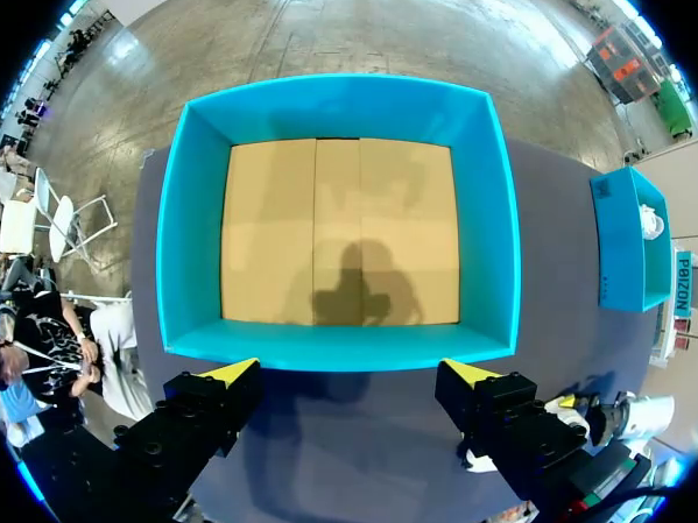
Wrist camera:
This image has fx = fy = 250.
Seen from the camera, point [314, 210] lies at a depth of 34 centimeters.
In this photo, of point [462, 93] and point [265, 141], the more distant one is point [265, 141].
Of point [312, 62] and point [307, 252], the more distant from the viewpoint is point [312, 62].
